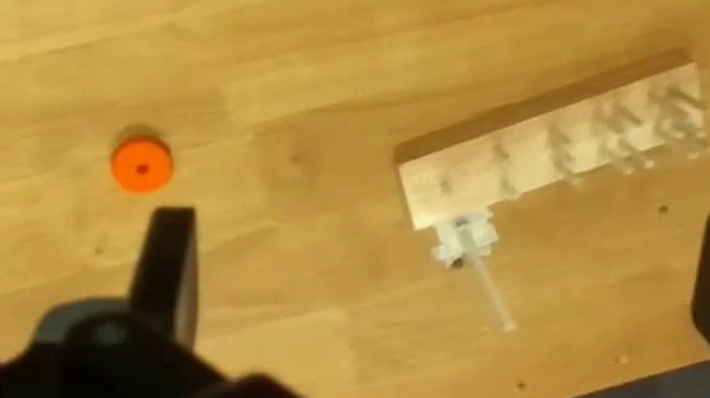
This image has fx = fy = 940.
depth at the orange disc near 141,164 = 57.4 centimetres.
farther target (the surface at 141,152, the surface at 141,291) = The surface at 141,152.
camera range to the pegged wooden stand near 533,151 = 64.8 centimetres.
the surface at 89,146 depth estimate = 57.0 centimetres.
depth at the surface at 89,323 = 11.3 centimetres.
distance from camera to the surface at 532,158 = 65.0 centimetres.
